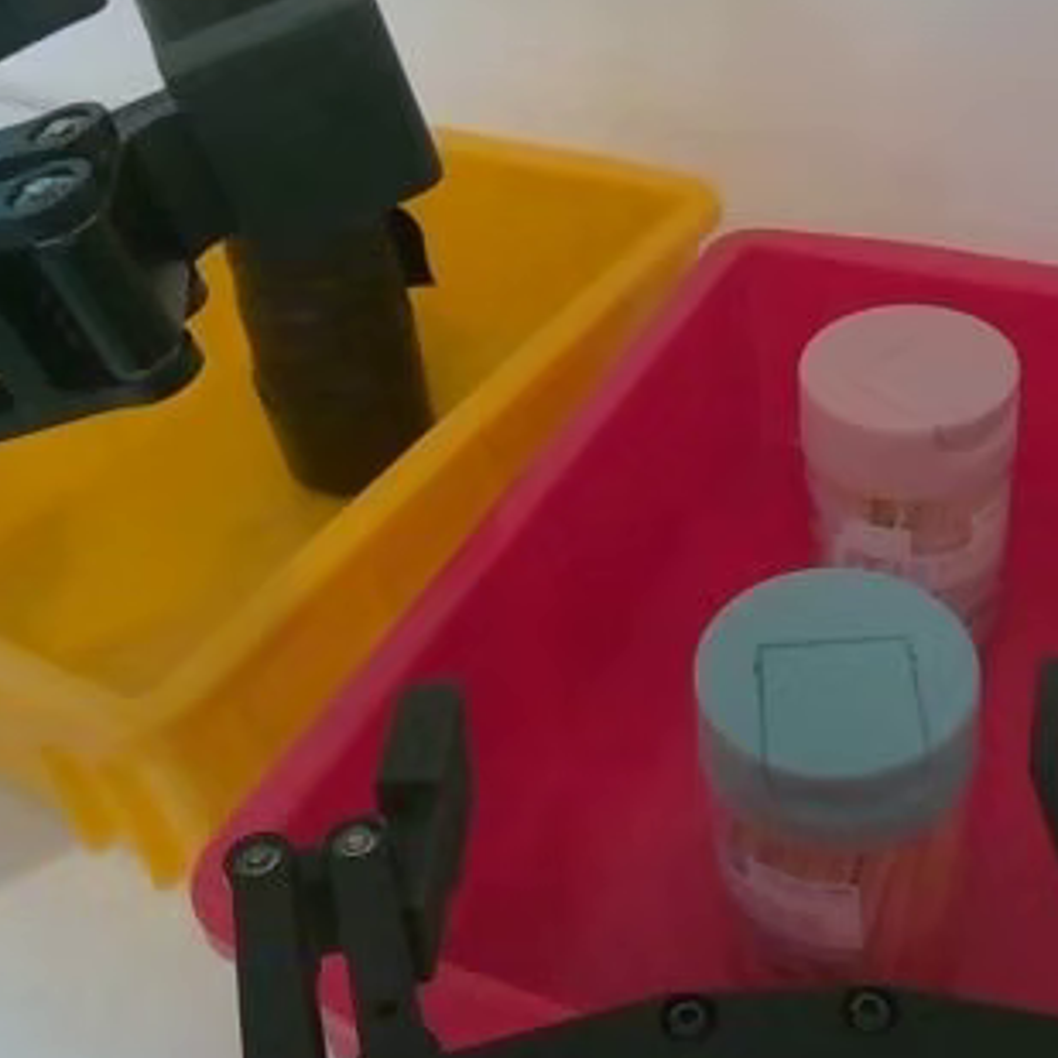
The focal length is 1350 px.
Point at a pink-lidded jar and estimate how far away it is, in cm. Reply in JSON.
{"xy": [909, 388], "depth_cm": 29.9}
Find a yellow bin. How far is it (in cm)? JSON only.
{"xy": [107, 611], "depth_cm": 38.4}
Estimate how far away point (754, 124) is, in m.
0.47
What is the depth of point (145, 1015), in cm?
28.2
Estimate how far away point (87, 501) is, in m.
0.42
